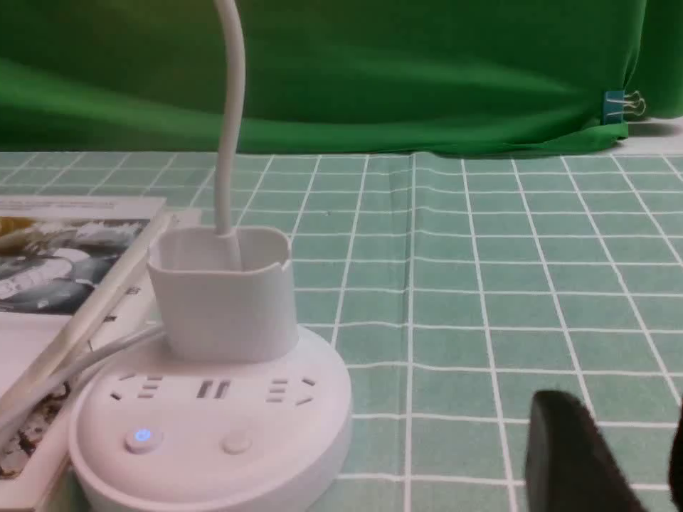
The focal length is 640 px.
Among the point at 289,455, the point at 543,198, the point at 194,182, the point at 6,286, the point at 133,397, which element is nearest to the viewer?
the point at 289,455

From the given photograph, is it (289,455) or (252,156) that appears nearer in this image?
(289,455)

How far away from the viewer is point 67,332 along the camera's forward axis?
36.4 cm

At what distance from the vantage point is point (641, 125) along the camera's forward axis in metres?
0.663

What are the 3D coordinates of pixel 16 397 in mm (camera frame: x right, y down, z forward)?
(-158, 69, 327)

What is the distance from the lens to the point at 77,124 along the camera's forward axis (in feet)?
2.081

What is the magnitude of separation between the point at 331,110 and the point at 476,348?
0.326 m

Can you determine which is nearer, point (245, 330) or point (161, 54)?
point (245, 330)

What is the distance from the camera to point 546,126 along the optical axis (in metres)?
0.606

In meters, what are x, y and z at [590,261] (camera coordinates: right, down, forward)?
(0.179, 0.004, 0.454)

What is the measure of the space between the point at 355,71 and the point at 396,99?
0.046 meters

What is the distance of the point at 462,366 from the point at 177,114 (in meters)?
0.404

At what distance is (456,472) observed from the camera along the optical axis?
30.8 cm

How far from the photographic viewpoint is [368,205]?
0.537 meters

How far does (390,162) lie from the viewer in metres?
0.607

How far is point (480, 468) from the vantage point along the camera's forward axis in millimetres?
309

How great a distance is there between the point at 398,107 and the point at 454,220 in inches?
6.28

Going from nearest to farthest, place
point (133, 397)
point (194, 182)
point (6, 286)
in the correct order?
point (133, 397) < point (6, 286) < point (194, 182)

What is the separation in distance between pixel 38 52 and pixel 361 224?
35.1cm

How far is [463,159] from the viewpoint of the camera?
23.87 inches

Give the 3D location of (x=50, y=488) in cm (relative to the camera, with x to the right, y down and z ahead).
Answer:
(-13.4, 10.8, 31.0)

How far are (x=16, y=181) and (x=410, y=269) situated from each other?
1.212 feet

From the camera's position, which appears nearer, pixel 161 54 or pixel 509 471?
pixel 509 471
